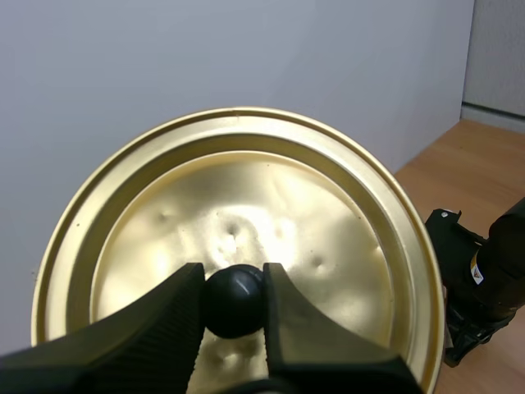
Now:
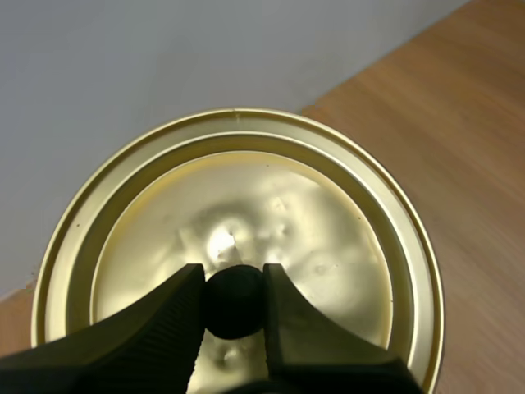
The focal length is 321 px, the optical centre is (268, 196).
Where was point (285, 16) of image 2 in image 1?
hidden
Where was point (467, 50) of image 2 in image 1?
[451, 169]
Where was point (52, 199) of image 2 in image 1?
hidden
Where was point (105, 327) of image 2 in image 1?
on the gripper
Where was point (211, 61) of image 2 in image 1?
hidden
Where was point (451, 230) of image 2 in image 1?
hidden
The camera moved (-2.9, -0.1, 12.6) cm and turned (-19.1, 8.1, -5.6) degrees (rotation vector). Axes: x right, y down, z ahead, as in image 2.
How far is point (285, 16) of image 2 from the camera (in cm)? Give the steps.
In image 1: hidden, so can't triangulate
Estimated depth ~ 34.9 cm
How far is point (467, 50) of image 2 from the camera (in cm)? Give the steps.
In image 1: (451, 169)
Lens distortion: small
With the camera's turn undone = (451, 169) rotated by (19.1, -8.1, 5.6) degrees = (413, 77)
Shift in x = 413 - 467 = -54 px
Pixels from centre = 413 - 268 = 145 px
Depth = (focal length * move right - pixels from centre * move ahead) / shift = (321 * (-2.9) - 145 * 12.6) / (-54) = (-930.9 - 1827) / (-54) = -2757.9 / (-54) = 51.1 cm
